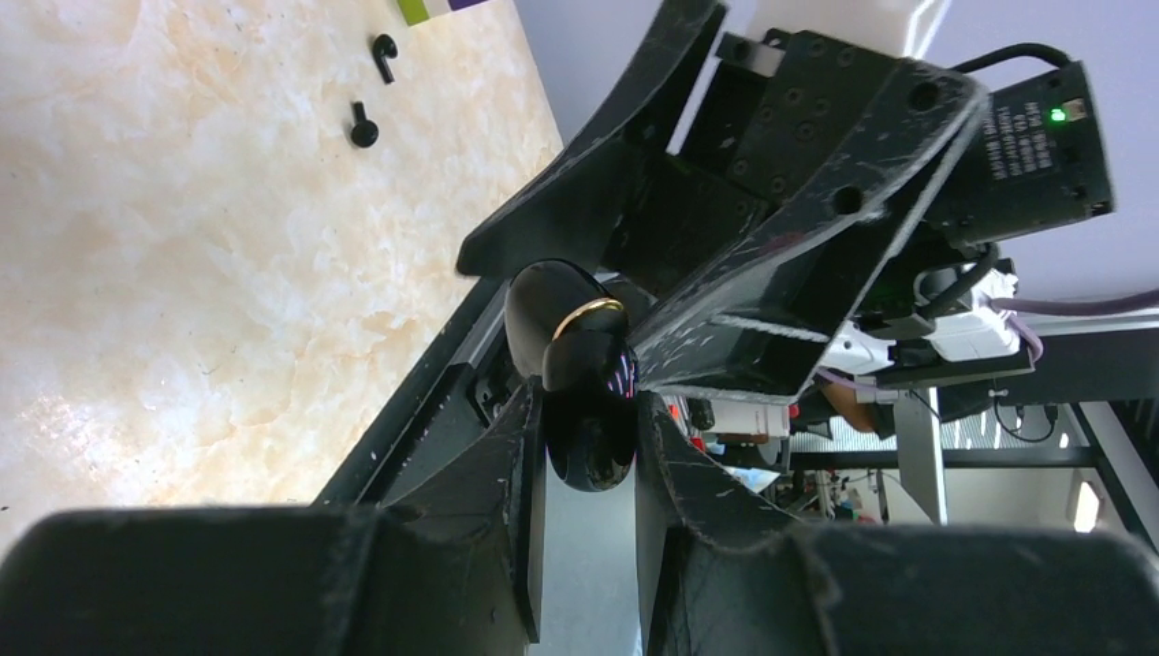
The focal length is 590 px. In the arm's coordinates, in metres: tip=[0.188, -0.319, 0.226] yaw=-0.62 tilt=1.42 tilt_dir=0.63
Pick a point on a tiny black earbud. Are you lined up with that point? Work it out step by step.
Tiny black earbud: pixel (364, 133)
Spot straight below the gripper: (104, 451)
Error right in the picture ~ 0.087 m
Error up in the picture ~ 0.212 m
Picture right, in the arm's axes = (cos(yaw), sin(yaw)) = (cos(-0.62), sin(-0.62)) = (0.814, -0.581)
Picture up, in the arm's axes = (-sin(yaw), cos(yaw)) = (0.581, 0.814)
Move = error right * picture right + error up * picture up = 0.087 * (0.814, -0.581) + 0.212 * (0.581, 0.814) = (0.194, 0.122) m
Goal = tip + move = (0.188, -0.319) + (0.194, 0.122) = (0.382, -0.197) m
Distance to move = sqrt(0.194**2 + 0.122**2) = 0.229 m
Lined up (within 0.02 m)? 0.229 >= 0.02, so no
